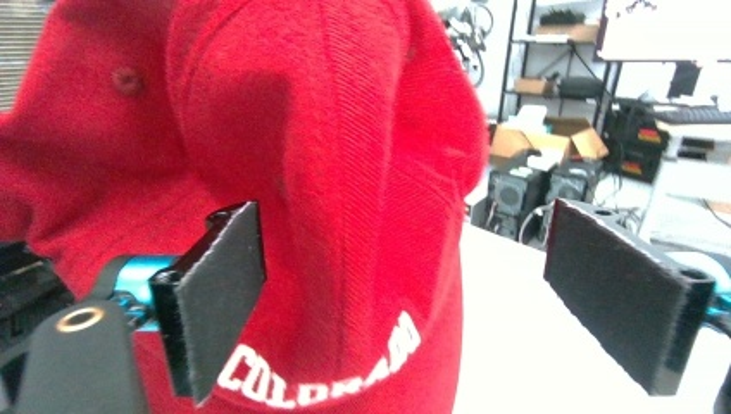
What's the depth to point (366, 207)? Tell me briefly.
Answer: About 109 millimetres.
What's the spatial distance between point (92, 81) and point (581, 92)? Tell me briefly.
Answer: It comes to 3104 millimetres.
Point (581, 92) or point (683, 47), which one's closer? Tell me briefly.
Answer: The nearer one is point (683, 47).
